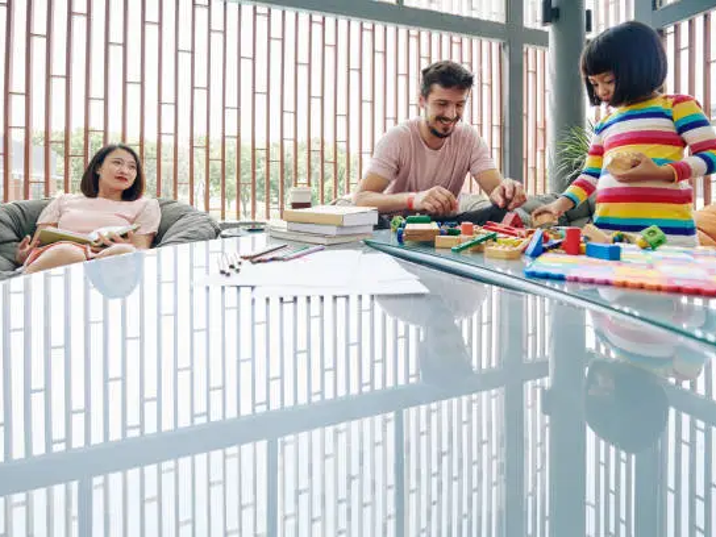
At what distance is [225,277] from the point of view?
855mm

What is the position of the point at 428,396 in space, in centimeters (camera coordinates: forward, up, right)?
(36, -8, 4)

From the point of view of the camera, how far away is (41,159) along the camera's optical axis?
166 inches

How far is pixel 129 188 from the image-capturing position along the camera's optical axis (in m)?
2.98

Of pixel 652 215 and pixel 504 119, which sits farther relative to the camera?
pixel 504 119

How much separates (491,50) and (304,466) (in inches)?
233

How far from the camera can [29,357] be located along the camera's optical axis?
17.5 inches

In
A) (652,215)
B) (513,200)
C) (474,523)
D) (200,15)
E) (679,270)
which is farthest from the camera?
(200,15)

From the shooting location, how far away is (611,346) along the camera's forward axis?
18.7 inches

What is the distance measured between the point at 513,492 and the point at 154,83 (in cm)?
471

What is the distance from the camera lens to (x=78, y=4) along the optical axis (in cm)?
424

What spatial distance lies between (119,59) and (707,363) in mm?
4691

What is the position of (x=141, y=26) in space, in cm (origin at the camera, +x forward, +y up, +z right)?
(439, 181, -162)

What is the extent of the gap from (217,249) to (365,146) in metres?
4.03

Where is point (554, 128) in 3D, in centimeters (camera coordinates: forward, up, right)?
(478, 113, 158)

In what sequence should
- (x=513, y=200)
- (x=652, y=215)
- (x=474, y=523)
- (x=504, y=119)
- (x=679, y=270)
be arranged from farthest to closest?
(x=504, y=119), (x=513, y=200), (x=652, y=215), (x=679, y=270), (x=474, y=523)

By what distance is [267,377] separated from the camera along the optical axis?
406mm

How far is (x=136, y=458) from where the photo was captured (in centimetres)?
27

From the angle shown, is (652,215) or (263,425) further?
(652,215)

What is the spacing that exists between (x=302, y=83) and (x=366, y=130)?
0.69 meters

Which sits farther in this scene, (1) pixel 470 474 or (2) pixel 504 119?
(2) pixel 504 119

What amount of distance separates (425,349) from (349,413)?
158 mm

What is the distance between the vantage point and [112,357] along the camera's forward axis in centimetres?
45
